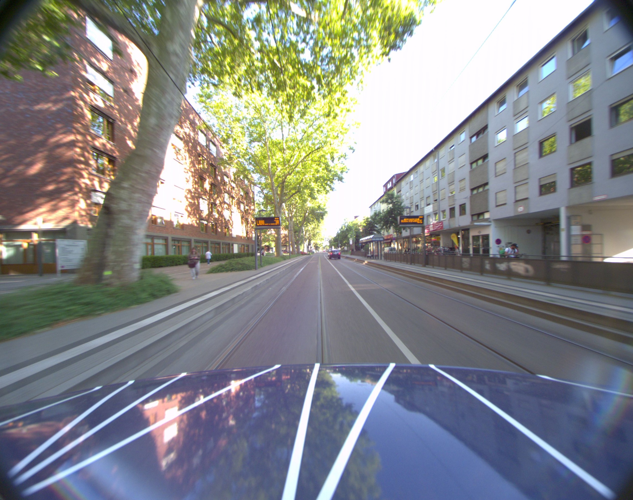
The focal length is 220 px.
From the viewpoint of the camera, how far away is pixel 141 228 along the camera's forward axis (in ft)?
19.1

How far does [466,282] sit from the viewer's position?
8547 mm

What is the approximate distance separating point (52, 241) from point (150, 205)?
16.2 metres

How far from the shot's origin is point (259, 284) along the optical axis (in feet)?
29.4

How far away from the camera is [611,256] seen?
14711mm

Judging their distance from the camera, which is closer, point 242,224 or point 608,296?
point 608,296

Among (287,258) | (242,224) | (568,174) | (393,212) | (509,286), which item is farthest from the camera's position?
(242,224)

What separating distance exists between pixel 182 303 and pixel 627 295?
1093 centimetres

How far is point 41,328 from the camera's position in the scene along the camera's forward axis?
378 cm

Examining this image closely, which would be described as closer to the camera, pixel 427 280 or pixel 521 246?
pixel 427 280

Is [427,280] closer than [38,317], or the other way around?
[38,317]

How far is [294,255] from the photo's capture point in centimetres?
4064

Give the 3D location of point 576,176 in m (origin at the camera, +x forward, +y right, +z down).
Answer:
(16.66, 19.38, -5.71)

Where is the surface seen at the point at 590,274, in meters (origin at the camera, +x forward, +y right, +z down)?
(5.92, 7.26, 0.58)

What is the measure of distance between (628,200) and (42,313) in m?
24.1

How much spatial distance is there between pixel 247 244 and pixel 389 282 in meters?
44.8

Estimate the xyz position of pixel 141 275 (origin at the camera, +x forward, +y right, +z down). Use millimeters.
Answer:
(6304, -5007, 652)

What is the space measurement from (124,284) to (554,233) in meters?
31.1

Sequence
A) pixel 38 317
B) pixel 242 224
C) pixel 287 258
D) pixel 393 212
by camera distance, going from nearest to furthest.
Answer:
pixel 38 317, pixel 287 258, pixel 393 212, pixel 242 224

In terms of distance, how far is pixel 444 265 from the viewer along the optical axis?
42.2 ft

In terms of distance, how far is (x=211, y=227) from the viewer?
111ft

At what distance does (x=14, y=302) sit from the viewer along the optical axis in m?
4.17

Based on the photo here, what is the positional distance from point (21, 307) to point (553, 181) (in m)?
25.8
